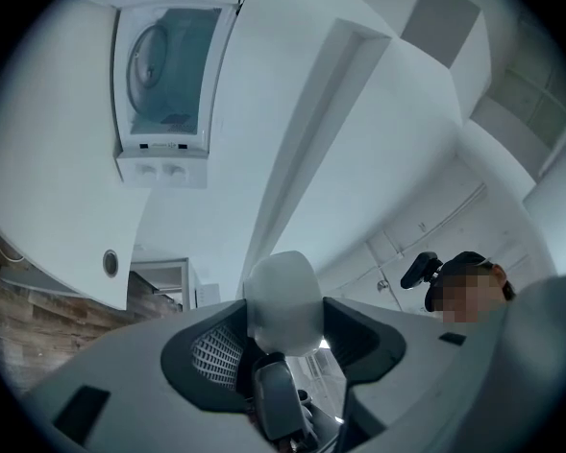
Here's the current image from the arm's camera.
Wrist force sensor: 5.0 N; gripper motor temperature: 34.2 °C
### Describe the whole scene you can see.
The view is a tilted, wide-angle look at a mostly white indoor room, with black gripper parts and a rounded white object near the middle. A white-framed fixture with a bluish-green panel is at the upper left, and wood-look flooring shows at the lower left. A person wearing a dark cap with a small device attached is at the right, with their face blurred out.

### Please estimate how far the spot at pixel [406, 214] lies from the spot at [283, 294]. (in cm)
Measured in 3D, the distance from the spot at pixel [406, 214] to the spot at [283, 294] is 201.0 centimeters.

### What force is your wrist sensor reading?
My wrist force sensor is reading 5.0 N.

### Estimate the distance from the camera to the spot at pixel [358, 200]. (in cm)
The z-distance from the camera to the spot at pixel [358, 200] is 97.6 centimeters.

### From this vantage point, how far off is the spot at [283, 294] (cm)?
From where the picture was taken, the spot at [283, 294] is about 9.7 centimeters away.

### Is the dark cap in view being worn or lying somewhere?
The cap is being worn on a person's head.

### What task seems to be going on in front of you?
Handling a rounded white object with the gripper

